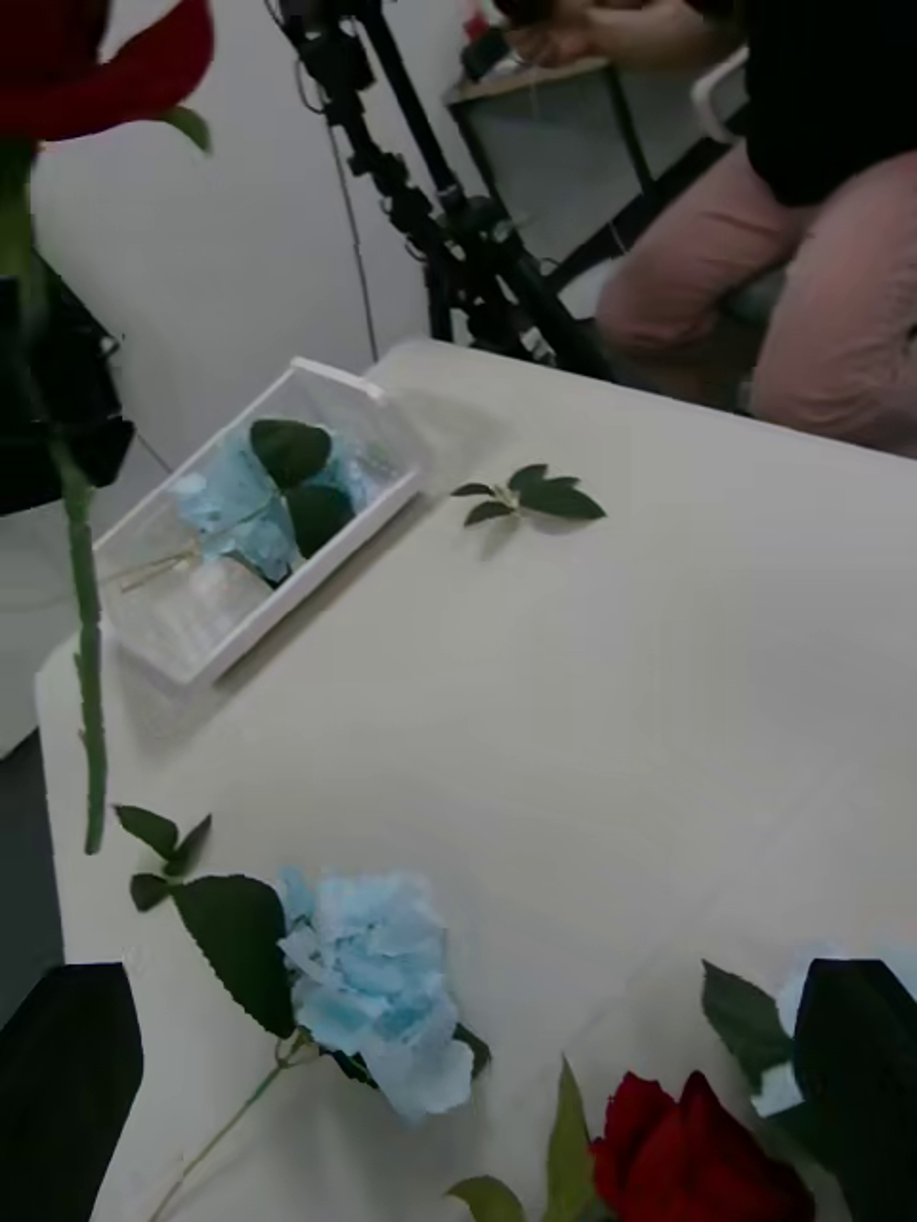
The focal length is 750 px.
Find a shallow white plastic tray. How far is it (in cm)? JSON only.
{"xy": [195, 621], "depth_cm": 86.7}
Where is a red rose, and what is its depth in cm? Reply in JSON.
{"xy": [648, 1156], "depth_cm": 29.5}
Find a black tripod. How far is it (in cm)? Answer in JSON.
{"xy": [478, 260], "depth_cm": 111.7}
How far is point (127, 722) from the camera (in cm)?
82.1
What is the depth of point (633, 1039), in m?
0.375
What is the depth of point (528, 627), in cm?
60.0
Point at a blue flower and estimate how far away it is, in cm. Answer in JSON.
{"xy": [373, 969], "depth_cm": 38.3}
